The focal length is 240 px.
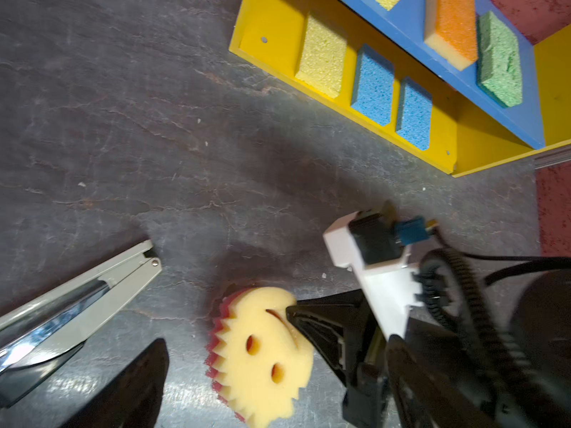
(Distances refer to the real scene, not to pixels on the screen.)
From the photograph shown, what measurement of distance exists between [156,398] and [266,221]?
0.244 metres

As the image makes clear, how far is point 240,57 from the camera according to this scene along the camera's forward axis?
0.345 meters

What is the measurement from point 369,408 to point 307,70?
0.380m

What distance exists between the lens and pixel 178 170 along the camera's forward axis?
0.283m

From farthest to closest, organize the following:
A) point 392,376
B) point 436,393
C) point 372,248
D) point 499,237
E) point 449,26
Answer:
point 499,237 → point 449,26 → point 372,248 → point 392,376 → point 436,393

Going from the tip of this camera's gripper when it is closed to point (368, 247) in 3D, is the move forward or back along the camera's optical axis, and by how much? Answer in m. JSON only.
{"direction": "forward", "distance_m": 0.060}

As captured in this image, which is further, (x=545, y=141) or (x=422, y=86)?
(x=422, y=86)

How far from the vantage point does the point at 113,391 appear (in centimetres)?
6.8

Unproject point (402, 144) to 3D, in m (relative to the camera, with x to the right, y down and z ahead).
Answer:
(0.221, -0.124, 0.464)

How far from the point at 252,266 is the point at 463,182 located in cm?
51.5

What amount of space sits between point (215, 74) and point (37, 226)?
0.840 ft

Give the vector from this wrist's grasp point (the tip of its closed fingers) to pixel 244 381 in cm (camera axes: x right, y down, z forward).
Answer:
(-3.1, 7.9, 10.2)

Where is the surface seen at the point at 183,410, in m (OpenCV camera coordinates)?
(-0.106, 0.191, 0.248)

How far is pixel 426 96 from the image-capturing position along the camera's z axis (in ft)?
1.606

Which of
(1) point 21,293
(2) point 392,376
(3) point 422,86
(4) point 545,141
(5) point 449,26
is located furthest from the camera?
(3) point 422,86

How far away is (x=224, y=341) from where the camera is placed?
19.7cm

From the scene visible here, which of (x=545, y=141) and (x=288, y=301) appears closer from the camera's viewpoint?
(x=288, y=301)

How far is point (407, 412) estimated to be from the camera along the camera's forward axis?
8.4 cm

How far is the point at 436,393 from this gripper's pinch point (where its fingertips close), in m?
0.053

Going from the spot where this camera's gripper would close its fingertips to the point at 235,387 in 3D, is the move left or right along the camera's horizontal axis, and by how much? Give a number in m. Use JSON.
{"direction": "left", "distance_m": 0.037}

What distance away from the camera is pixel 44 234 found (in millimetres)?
220

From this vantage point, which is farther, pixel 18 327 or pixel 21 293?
pixel 21 293

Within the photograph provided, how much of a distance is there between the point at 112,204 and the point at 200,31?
0.246 m

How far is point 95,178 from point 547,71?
70.3cm

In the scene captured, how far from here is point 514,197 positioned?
64.1 centimetres

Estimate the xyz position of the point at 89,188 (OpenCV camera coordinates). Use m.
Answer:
(-0.203, -0.025, 0.242)

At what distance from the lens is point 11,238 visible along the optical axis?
0.688 ft
